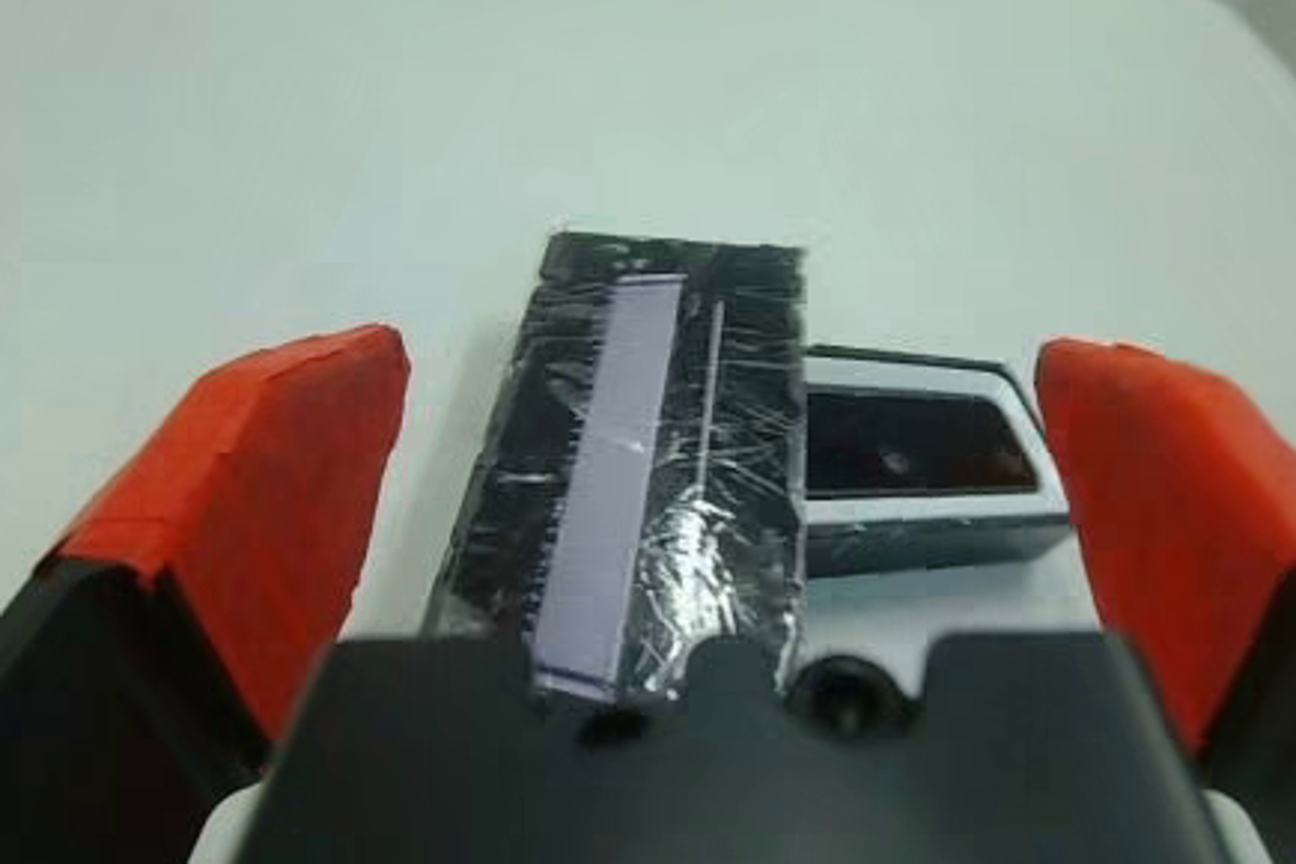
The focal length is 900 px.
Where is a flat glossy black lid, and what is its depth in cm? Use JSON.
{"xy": [642, 460], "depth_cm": 15.1}
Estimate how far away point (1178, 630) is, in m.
0.089
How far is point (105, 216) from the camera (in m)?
0.174
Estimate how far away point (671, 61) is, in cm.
31.8
